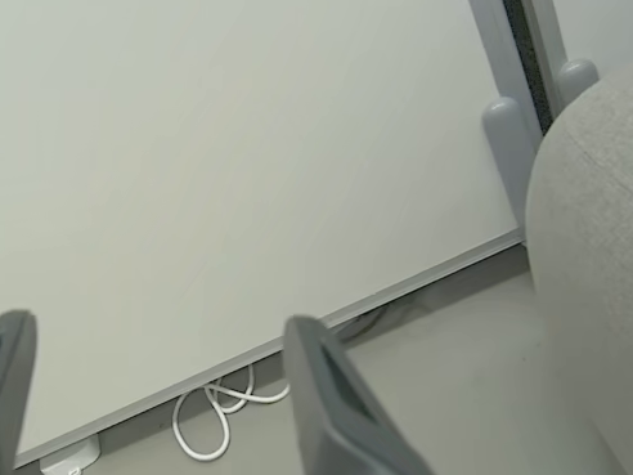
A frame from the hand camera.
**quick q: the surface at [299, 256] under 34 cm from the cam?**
No

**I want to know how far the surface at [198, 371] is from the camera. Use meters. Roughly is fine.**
The surface at [198, 371] sits about 0.84 m away.

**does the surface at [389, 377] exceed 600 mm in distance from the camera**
Yes

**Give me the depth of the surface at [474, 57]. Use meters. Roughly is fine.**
It's 0.73 m away.

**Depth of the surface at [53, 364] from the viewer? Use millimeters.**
The depth is 787 mm.

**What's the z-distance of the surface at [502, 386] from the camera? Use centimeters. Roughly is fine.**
Estimated at 75 cm.

